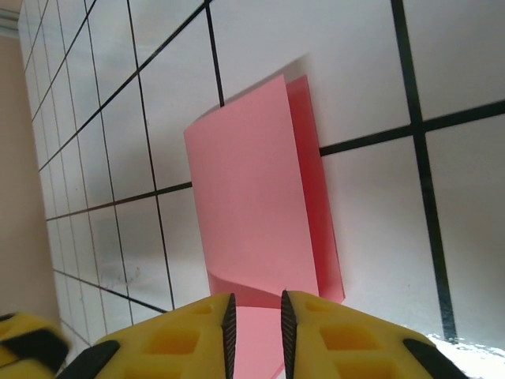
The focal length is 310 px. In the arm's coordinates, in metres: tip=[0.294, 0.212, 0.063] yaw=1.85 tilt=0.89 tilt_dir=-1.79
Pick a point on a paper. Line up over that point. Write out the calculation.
Paper: pixel (252, 205)
Spot straight below the gripper: (352, 267)
Offset right in the image ≈ -0.058 m
Offset up in the image ≈ 0.022 m
Image right, in the arm's axes = (cos(yaw), sin(yaw)) = (cos(1.85), sin(1.85)) = (-0.276, 0.961)
Image up, in the arm's axes = (-sin(yaw), cos(yaw)) = (-0.961, -0.276)
Move = offset right * image right + offset up * image up = -0.058 * (-0.276, 0.961) + 0.022 * (-0.961, -0.276) = (-0.005, -0.062) m
New position = tip + move = (0.294, 0.212) + (-0.005, -0.062) = (0.289, 0.150) m
Distance to move = sqrt((-0.005)^2 + (-0.062)^2) = 0.062 m
Lined up before moving (within 0.02 m)? 0.062 >= 0.02, so no
